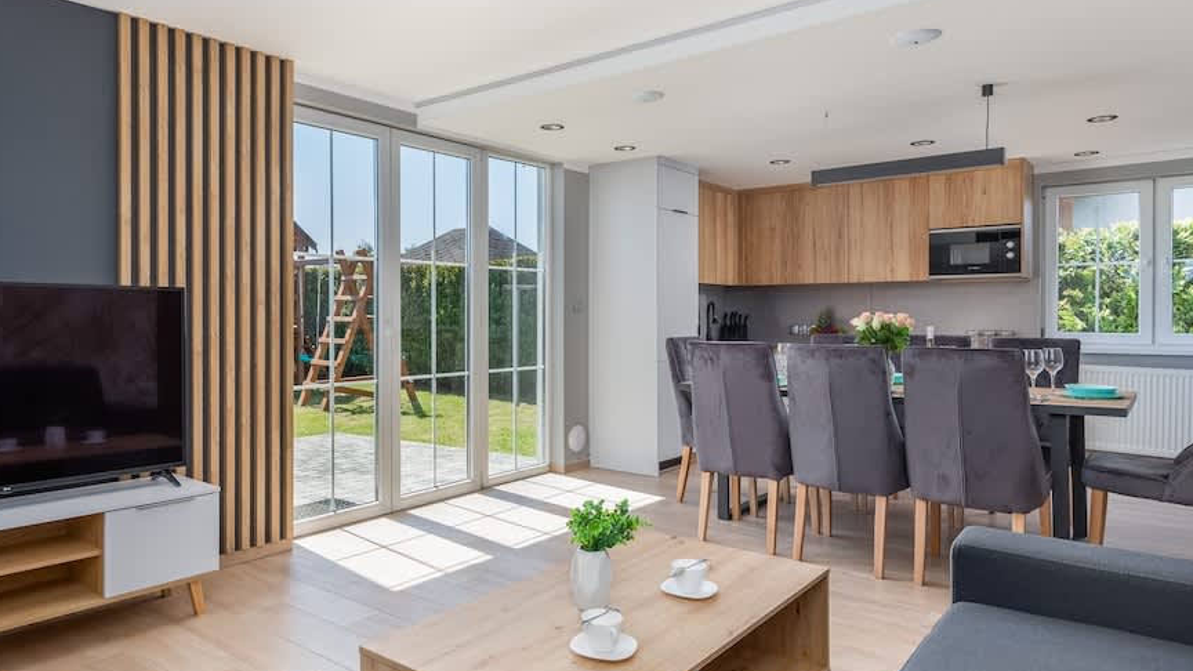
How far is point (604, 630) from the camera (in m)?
1.87
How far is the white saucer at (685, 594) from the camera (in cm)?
223.6
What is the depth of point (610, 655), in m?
1.86
